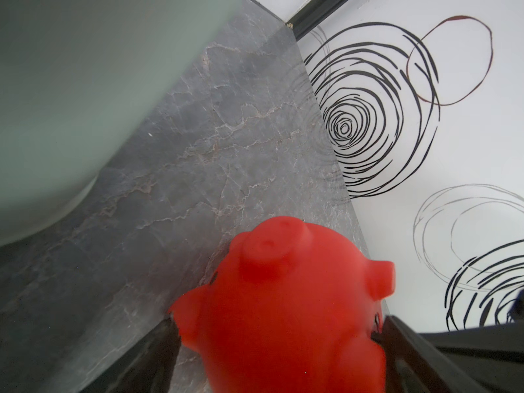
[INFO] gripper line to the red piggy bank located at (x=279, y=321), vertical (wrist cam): 0.9 cm up
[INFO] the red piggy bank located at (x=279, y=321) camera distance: 8.6 cm
